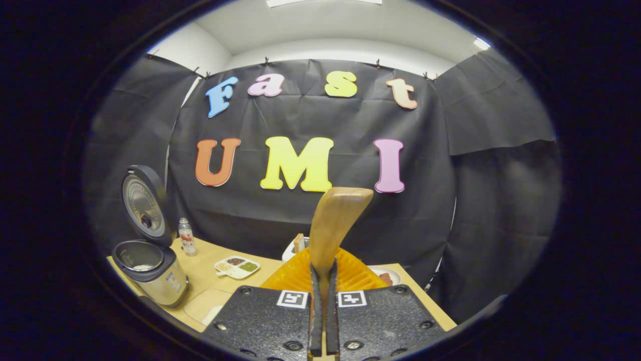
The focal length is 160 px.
Question: Estimate how far from the lens the wooden spoon seen at <334, 226> is.
Answer: 0.095 meters

Question: How far from the camera would you say the spot at <315, 191> is?
Answer: 0.755 meters

Question: If I'm looking through this camera, how far away is the spot at <239, 126>?
Answer: 0.764 meters

